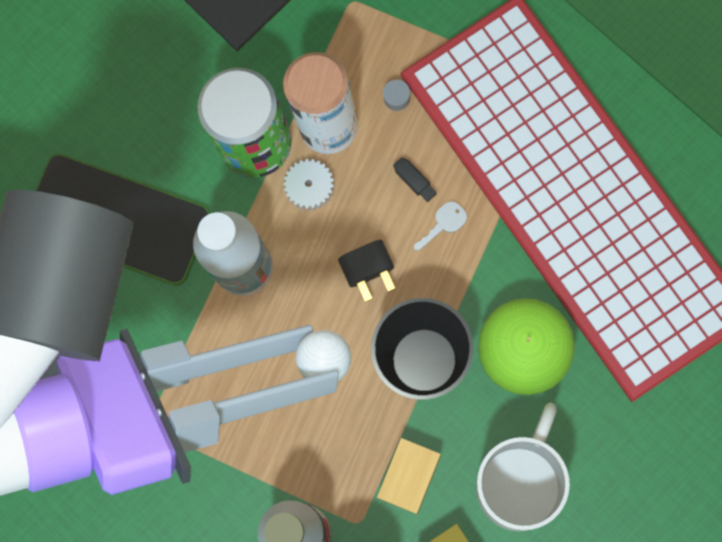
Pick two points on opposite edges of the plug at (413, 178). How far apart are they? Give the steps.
True size: about 4.5 cm
Edges: (396, 161), (432, 197)
Apparent size = sqrt((432 - 396)^2 + (197 - 161)^2) = 51 px
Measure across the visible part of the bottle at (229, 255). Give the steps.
True size: about 5.2 cm
Edges: (209, 274), (257, 232)
Apparent size = sqrt((257 - 209)^2 + (274 - 232)^2) = 64 px
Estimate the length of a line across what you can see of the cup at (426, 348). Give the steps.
True size: about 8.4 cm
Edges: (371, 348), (472, 348)
Apparent size = 472 - 371 = 101 px
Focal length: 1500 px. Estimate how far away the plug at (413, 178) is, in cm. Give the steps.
Depth = focal length * true size / apparent size = 1500 * 4.5 / 51 = 132.4 cm
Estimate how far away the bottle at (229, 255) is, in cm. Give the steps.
Depth = focal length * true size / apparent size = 1500 * 5.2 / 64 = 121.9 cm
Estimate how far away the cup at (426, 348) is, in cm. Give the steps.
Depth = focal length * true size / apparent size = 1500 * 8.4 / 101 = 124.8 cm
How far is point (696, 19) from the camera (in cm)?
218.0
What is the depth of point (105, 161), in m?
1.371
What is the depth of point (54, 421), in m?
0.971
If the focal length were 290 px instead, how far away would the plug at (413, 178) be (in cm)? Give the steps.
Depth = focal length * true size / apparent size = 290 * 4.5 / 51 = 25.6 cm
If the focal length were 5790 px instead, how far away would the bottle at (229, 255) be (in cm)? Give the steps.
Depth = focal length * true size / apparent size = 5790 * 5.2 / 64 = 470.4 cm
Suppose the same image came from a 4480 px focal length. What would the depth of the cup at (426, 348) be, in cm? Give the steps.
Depth = focal length * true size / apparent size = 4480 * 8.4 / 101 = 372.6 cm
